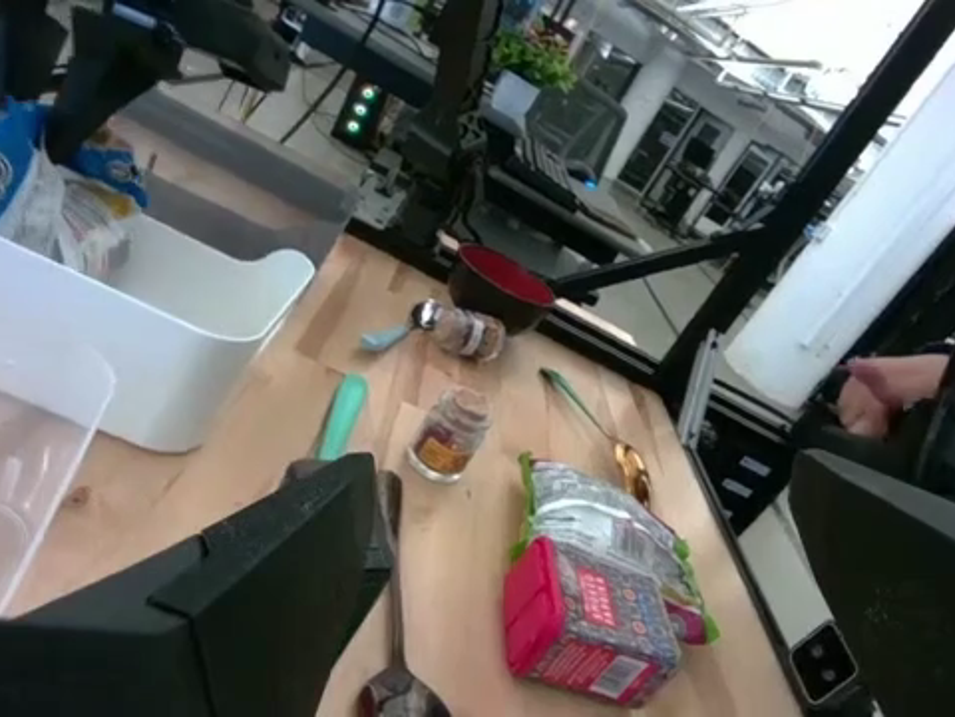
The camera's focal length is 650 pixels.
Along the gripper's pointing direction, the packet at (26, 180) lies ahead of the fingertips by 23 cm.
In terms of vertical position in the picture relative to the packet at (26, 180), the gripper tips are further down.
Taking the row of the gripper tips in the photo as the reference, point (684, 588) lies below it.
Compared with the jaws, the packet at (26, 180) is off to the left.
